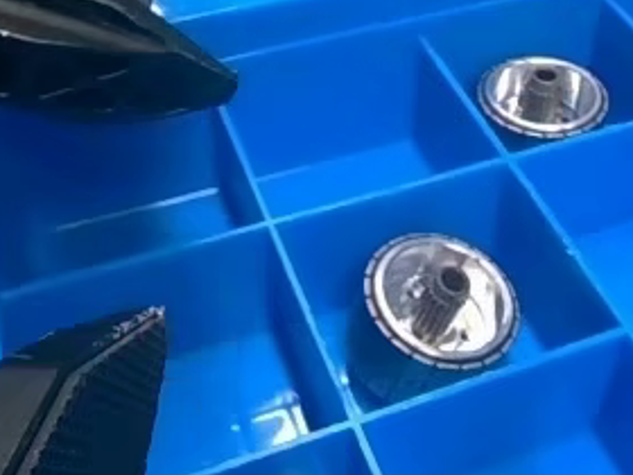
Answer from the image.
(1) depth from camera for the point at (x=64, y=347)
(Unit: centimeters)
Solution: 8.8 cm
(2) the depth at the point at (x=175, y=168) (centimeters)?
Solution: 21.9 cm
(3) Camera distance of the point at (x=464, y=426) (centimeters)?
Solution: 16.9 cm
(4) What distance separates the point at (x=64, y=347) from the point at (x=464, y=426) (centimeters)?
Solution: 9.9 cm
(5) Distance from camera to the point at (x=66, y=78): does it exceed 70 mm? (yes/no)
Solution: yes
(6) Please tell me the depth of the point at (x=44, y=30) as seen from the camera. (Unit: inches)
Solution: 5.7 in
